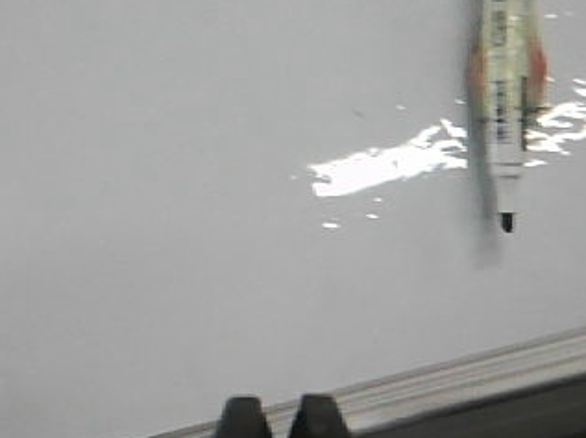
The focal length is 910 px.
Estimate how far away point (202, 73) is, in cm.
36.0
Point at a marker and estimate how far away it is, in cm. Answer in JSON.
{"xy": [509, 56], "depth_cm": 34.2}
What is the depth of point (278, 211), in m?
0.36
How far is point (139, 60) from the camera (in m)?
0.36
